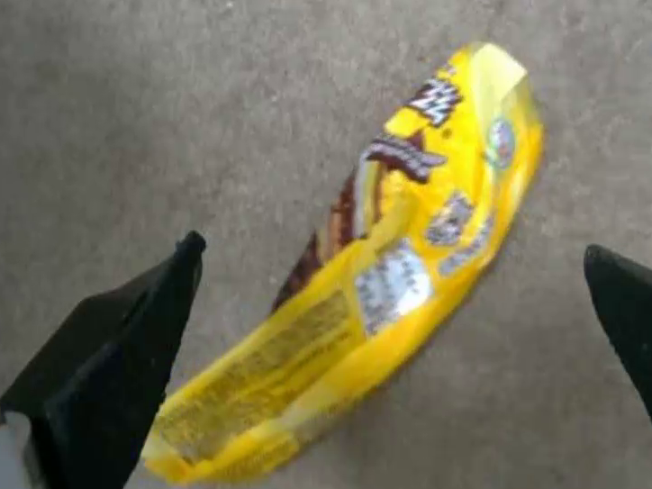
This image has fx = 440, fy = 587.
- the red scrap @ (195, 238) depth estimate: Not visible
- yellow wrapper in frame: True
